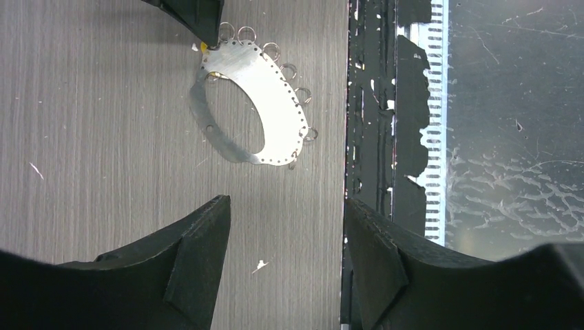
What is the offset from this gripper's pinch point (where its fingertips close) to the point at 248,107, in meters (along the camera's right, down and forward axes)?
(-0.051, -0.091, 0.218)

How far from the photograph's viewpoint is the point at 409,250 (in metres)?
0.08

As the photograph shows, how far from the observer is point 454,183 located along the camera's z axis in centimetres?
37.2

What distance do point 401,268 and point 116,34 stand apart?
1.395ft

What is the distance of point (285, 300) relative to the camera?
1.190 feet

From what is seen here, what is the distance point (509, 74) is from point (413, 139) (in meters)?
0.15

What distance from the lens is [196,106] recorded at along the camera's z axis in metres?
0.36

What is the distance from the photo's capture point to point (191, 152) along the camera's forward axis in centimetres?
36.4

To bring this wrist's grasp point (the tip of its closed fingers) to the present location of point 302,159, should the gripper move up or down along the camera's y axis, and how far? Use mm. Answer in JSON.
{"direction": "up", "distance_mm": 28}

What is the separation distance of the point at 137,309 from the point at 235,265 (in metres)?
0.32

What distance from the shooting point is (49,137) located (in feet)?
1.17

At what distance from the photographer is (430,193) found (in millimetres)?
371

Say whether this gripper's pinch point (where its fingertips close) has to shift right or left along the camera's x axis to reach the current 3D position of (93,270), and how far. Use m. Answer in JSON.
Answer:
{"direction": "left", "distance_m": 0.029}

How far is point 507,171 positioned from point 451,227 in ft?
0.33

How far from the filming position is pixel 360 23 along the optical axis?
1.234 ft

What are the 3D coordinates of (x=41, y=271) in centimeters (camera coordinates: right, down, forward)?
(-3.5, 1.5, 4.1)

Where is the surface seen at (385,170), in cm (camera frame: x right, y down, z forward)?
(11.7, 0.5, 37.1)

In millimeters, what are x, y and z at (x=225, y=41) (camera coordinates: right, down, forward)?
(-82, -156, 369)

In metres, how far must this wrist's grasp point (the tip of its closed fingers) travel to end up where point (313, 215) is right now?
0.22

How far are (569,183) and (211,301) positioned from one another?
18.44 inches

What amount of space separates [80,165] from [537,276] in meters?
0.43

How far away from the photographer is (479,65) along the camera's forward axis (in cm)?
37.8
